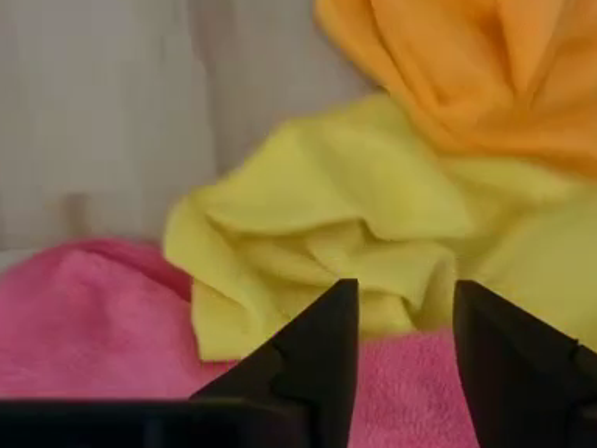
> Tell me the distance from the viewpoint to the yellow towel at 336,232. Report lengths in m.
0.260 m
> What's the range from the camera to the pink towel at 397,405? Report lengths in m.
0.219 m
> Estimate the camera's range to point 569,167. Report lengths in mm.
261 mm
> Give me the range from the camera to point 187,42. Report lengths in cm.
28.0 cm
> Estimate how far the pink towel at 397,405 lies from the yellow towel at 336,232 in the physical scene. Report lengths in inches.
3.5 in
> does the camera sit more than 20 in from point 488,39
no
